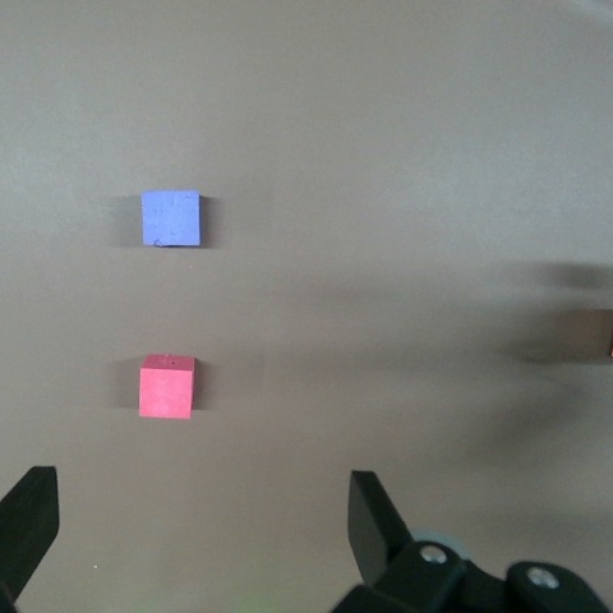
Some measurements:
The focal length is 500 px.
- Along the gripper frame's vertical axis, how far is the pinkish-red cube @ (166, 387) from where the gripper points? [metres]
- 0.061 metres down.
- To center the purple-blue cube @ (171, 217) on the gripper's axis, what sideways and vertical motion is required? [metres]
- 0.059 metres to the left, 0.131 metres up.
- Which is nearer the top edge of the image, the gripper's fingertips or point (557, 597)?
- The gripper's fingertips.
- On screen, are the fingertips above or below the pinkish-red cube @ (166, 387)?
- Below.
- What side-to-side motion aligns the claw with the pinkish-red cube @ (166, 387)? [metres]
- 0.069 metres to the left.
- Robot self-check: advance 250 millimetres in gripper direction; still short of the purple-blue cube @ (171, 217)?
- Yes.
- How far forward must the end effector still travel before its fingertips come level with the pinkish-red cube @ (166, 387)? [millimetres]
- 403 millimetres.
